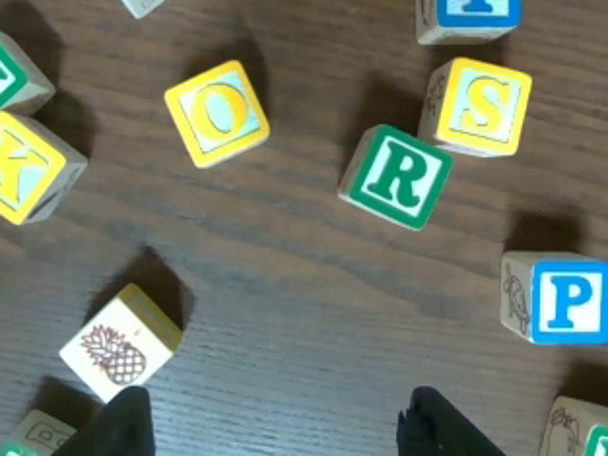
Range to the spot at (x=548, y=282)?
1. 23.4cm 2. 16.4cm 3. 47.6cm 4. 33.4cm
1. 23.4cm
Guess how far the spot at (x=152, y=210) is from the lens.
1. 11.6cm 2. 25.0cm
2. 25.0cm
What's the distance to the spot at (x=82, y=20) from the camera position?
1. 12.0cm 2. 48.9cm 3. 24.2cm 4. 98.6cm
3. 24.2cm
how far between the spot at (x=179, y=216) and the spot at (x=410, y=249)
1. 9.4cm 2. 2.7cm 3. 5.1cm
1. 9.4cm
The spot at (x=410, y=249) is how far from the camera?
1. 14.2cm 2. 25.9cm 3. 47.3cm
2. 25.9cm
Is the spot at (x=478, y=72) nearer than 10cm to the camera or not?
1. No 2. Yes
1. No
